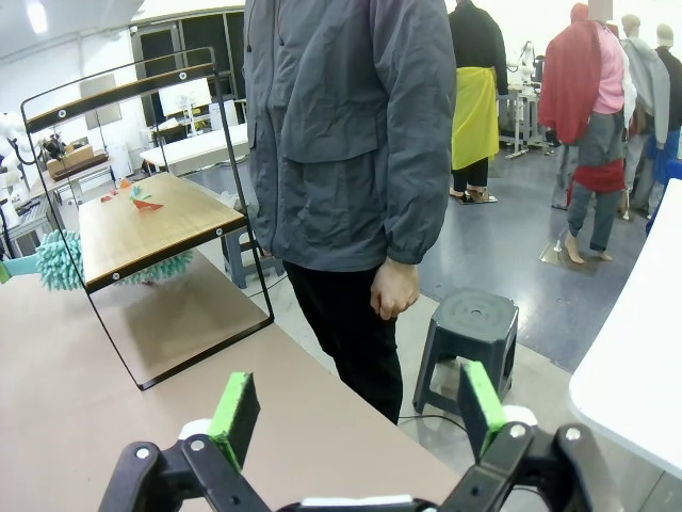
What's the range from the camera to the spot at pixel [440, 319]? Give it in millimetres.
1184 millimetres
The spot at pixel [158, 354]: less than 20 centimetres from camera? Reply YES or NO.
NO
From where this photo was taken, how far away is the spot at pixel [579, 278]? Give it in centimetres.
186.0 centimetres
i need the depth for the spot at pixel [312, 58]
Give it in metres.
0.505 metres
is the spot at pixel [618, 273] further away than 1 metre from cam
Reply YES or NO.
YES
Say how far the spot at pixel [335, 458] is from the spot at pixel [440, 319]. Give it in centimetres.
90.6 centimetres
